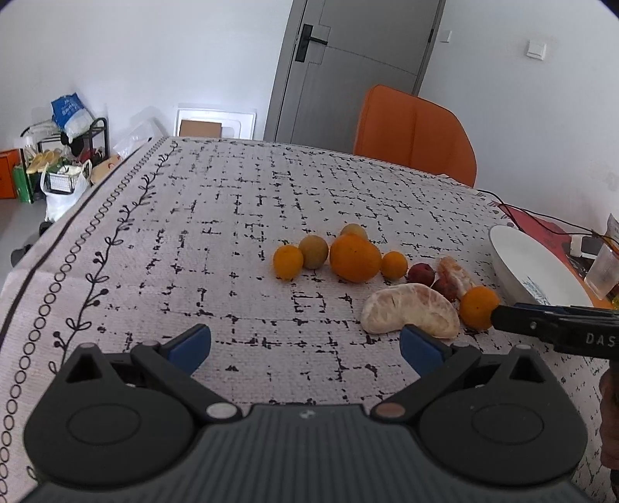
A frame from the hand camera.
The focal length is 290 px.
Q1. What's the distance from my viewpoint to the spot at pixel x=398, y=334 (cm)?
A1. about 20.3 cm

Q2. What depth does the camera see the spot at pixel x=252, y=43 at (cm)?
A2. about 122.8 cm

Q3. how far away is the spot at pixel x=335, y=294 from the spot at pixel x=398, y=334
[cm]
A3. about 5.8 cm

Q4. hey which is further back, the spot at pixel x=335, y=294 or the spot at pixel x=284, y=196
A4. the spot at pixel x=284, y=196

Q5. Is the spot at pixel x=453, y=301 nearer the camera than the spot at pixel x=493, y=137, or is it the reverse?
A5. the spot at pixel x=453, y=301

